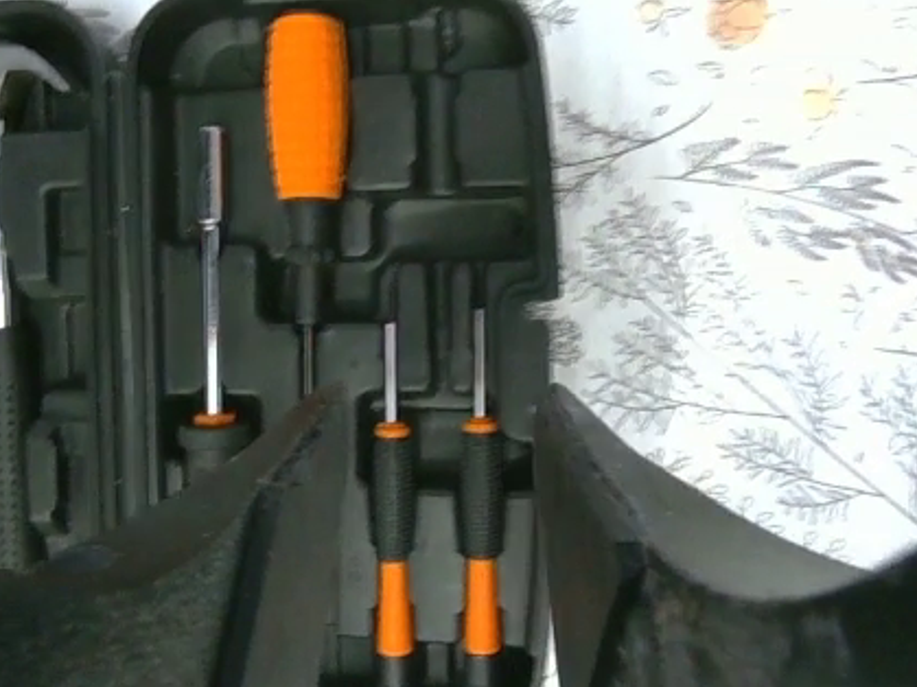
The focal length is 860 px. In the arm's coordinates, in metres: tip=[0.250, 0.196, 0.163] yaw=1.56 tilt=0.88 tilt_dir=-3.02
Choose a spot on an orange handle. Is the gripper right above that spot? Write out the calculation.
Orange handle: pixel (307, 60)
Where the gripper would land: (510, 357)
Gap right in the image ≈ -0.067 m
Gap up in the image ≈ 0.098 m
Image right, in the arm's axes = (cos(yaw), sin(yaw)) = (cos(1.56), sin(1.56)) = (0.011, 1.000)
Image up, in the arm's axes = (-sin(yaw), cos(yaw)) = (-1.000, 0.011)
Move = gap right · image right + gap up · image up = -0.067 · (0.011, 1.000) + 0.098 · (-1.000, 0.011) = (-0.099, -0.066) m
Target = tip + move = (0.250, 0.196) + (-0.099, -0.066) = (0.151, 0.130) m
Distance to move = √((-0.099)² + (-0.066)²) = 0.119 m
Lined up (within 0.02 m)? 0.119 ≥ 0.02, so no
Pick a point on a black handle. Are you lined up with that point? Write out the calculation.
Black handle: pixel (5, 541)
Where the gripper would land: (510, 357)
Gap right in the image ≈ -0.188 m
Gap up in the image ≈ -0.070 m
Image right, in the arm's axes = (cos(yaw), sin(yaw)) = (cos(1.56), sin(1.56)) = (0.011, 1.000)
Image up, in the arm's axes = (-sin(yaw), cos(yaw)) = (-1.000, 0.011)
Move = gap right · image right + gap up · image up = -0.188 · (0.011, 1.000) + (-0.070) · (-1.000, 0.011) = (0.068, -0.189) m
Target = tip + move = (0.250, 0.196) + (0.068, -0.189) = (0.318, 0.007) m
Distance to move = √(0.068² + (-0.189)²) = 0.201 m
Lined up (within 0.02 m)? 0.201 ≥ 0.02, so no
